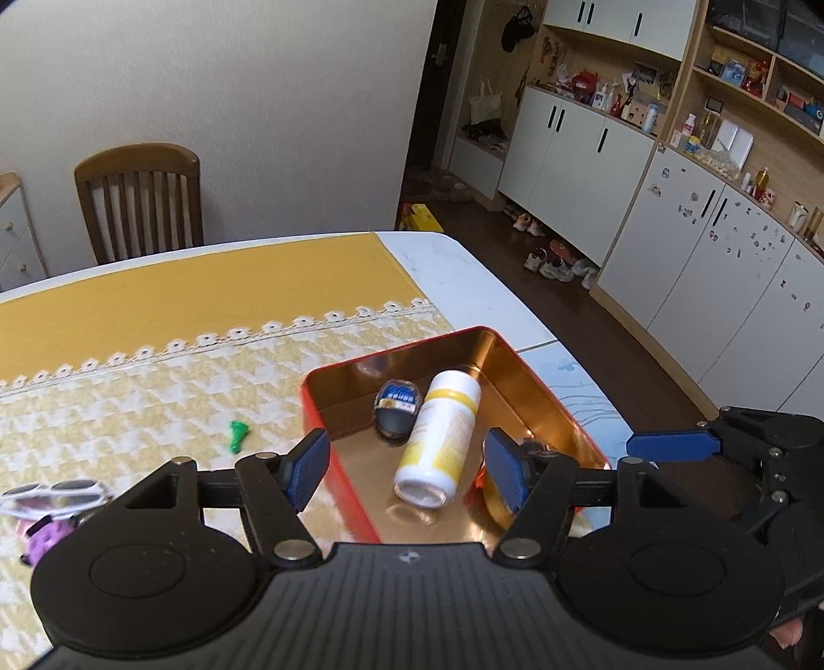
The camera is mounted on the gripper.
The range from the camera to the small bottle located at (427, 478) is 24.5 centimeters.
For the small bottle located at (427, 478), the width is 4.3 centimeters.
